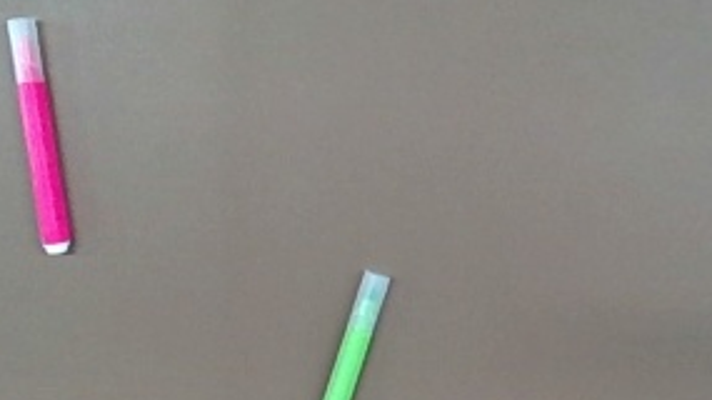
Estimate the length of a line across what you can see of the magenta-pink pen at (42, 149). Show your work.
Actual span ≈ 13.3 cm
Endpoints: (22, 19), (58, 254)
Apparent span = √((58 − 22)² + (254 − 19)²) = 238 px
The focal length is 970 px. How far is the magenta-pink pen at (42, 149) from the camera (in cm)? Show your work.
Depth = focal length × actual span ÷ apparent span = 970 × 13.3 ÷ 238 = 54.2 cm
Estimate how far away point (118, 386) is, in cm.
57.9
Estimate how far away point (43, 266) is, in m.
0.567
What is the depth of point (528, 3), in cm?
54.9
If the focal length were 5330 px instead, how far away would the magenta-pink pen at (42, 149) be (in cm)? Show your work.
Depth = focal length × actual span ÷ apparent span = 5330 × 13.3 ÷ 238 = 297.9 cm
